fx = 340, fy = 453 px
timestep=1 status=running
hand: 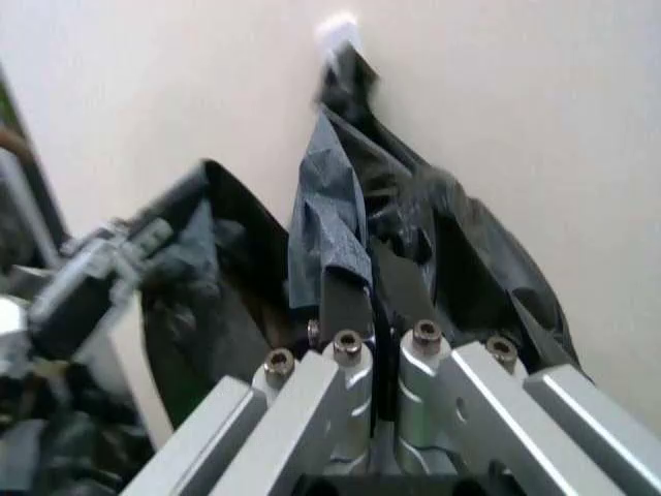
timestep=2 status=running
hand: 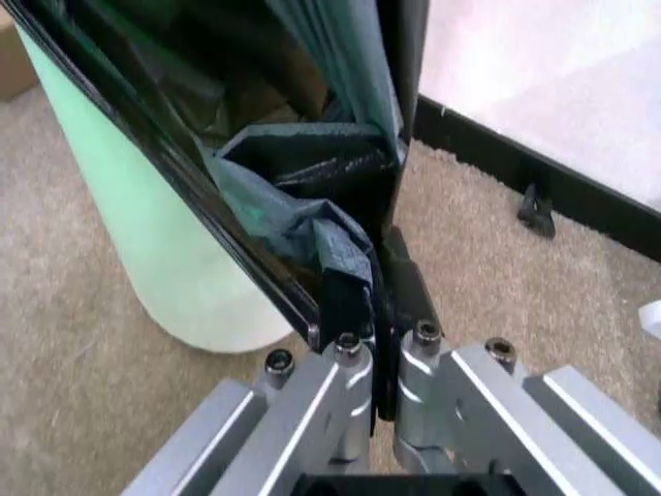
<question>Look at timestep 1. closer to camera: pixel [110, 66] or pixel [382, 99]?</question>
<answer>pixel [382, 99]</answer>
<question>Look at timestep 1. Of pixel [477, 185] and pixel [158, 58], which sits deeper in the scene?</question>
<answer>pixel [158, 58]</answer>
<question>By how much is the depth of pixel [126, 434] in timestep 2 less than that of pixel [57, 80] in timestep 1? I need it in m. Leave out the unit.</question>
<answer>0.313</answer>
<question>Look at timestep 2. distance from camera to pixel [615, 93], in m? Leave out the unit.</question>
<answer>0.390</answer>
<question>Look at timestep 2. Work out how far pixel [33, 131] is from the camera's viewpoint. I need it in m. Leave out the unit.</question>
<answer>0.362</answer>
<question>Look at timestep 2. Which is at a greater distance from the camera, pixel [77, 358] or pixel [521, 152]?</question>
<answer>pixel [521, 152]</answer>
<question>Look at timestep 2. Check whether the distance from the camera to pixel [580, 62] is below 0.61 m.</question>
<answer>Yes.</answer>
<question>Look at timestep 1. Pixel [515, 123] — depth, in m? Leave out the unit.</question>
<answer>0.370</answer>
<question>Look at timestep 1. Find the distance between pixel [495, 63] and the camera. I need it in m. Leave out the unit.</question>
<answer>0.362</answer>
